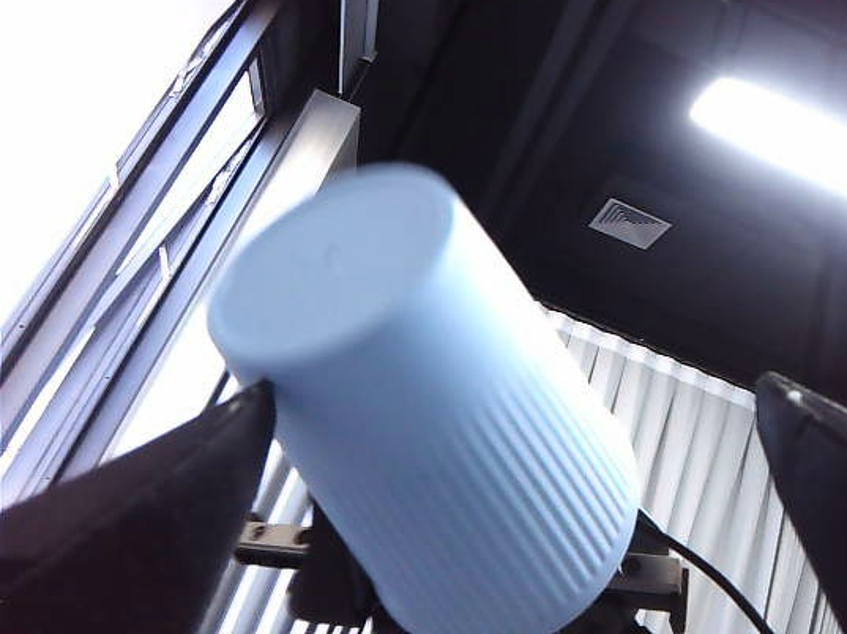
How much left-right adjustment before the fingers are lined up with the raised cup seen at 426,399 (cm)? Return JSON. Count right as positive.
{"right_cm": -1.7}
